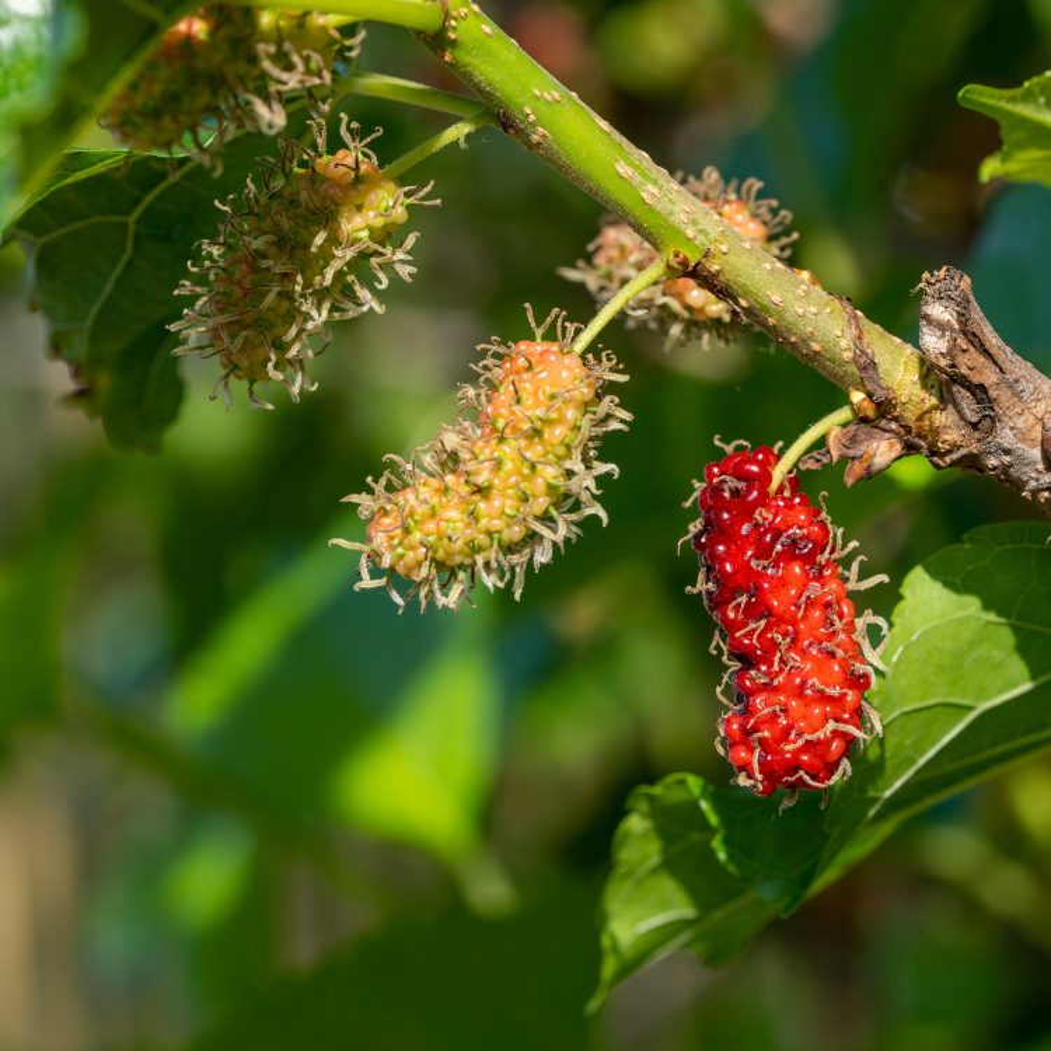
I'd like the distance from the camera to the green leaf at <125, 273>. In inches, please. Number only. 5.8
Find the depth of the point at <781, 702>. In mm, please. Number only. 124
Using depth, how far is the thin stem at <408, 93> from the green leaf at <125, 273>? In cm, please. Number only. 3.5
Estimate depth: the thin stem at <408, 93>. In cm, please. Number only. 12.6
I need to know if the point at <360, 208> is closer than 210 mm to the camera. Yes
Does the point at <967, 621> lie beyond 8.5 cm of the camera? Yes
